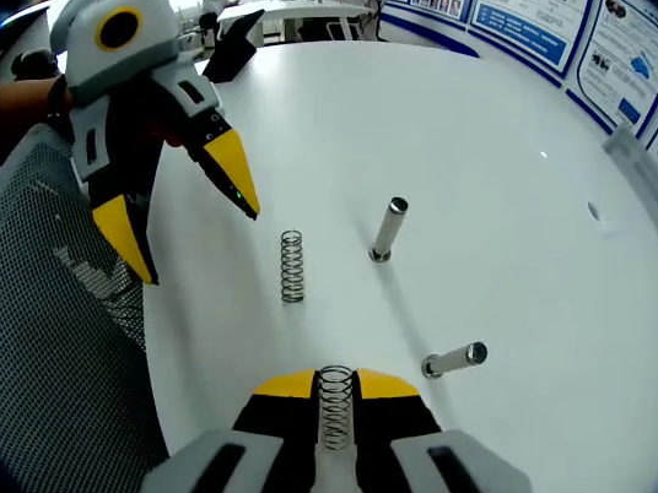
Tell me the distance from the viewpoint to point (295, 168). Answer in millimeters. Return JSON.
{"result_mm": 246}
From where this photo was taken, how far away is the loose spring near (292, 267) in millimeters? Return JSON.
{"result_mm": 187}
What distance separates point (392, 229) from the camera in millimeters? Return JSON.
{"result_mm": 162}
